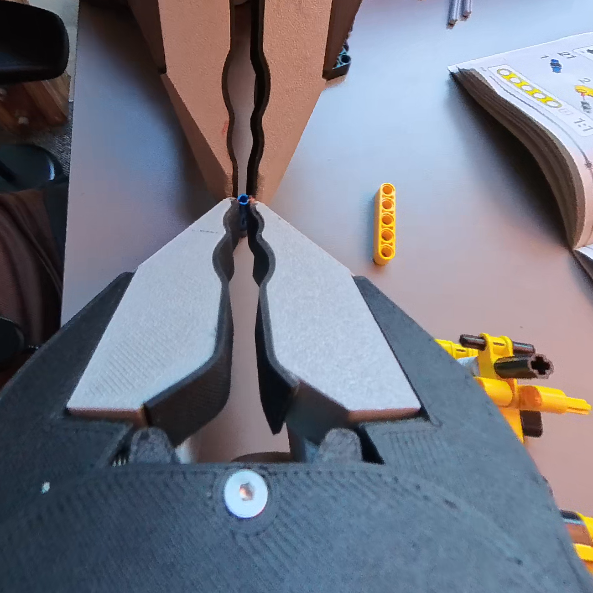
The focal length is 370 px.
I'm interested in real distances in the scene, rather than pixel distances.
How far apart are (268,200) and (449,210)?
0.094m

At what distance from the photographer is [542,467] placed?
167 millimetres

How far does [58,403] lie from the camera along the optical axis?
0.207 feet

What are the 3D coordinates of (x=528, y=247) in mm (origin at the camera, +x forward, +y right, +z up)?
(190, 107, 26)

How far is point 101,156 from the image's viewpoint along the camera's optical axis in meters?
0.169

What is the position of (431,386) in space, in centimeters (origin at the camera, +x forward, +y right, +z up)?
(7.7, 2.4, -1.6)

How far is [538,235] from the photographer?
19.2 centimetres

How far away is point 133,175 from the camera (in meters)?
0.170

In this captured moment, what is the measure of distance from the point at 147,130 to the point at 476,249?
0.176 metres

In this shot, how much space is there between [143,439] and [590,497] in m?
0.176

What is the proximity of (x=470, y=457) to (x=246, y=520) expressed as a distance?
0.121 ft

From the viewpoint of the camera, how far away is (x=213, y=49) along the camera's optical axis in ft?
0.379

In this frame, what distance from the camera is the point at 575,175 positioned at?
175 mm

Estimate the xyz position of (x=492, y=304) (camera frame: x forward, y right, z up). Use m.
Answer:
(0.180, 0.085, -0.001)

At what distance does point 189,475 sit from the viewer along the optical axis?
54 mm

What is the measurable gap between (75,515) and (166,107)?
0.632 ft

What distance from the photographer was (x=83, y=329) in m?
0.076
